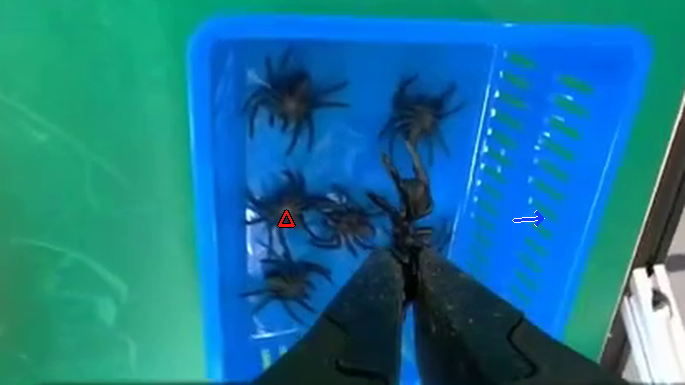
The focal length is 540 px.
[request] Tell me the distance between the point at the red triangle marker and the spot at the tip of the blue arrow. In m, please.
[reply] 0.086
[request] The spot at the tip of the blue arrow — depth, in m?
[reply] 0.170
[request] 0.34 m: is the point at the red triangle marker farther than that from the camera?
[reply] no
